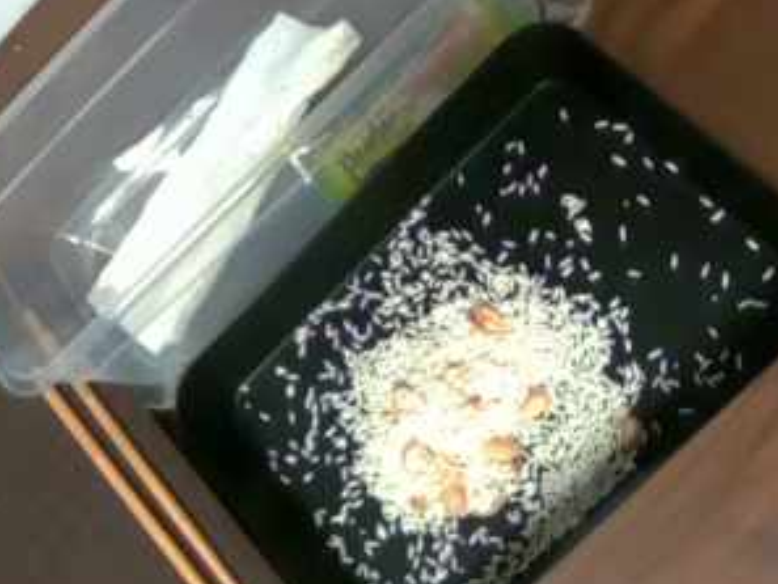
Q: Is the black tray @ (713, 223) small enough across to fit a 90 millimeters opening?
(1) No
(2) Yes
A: 1
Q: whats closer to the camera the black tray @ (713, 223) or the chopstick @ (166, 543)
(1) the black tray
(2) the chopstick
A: 1
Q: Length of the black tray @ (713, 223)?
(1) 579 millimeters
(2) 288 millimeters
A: 2
